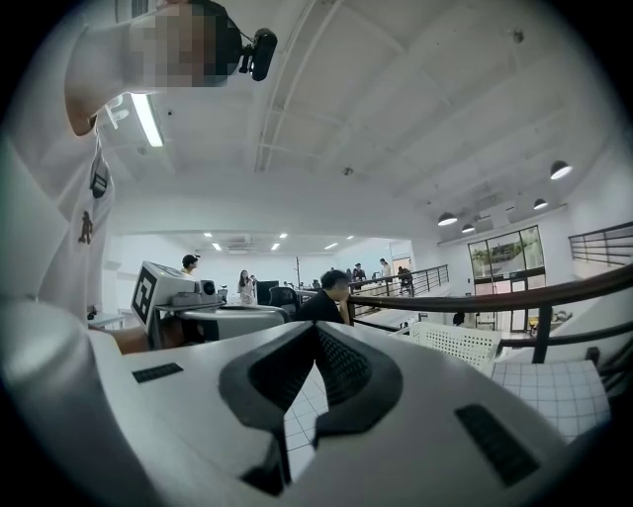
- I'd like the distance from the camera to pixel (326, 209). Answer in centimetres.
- About 320.9 cm from the camera.
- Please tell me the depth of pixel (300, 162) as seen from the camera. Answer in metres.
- Looks like 2.769 m.
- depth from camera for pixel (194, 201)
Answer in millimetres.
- The camera is 2164 mm from pixel (194, 201).
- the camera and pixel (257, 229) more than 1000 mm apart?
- Yes
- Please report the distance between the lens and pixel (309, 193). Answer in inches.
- 119.9 in, roughly.
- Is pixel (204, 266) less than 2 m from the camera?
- No
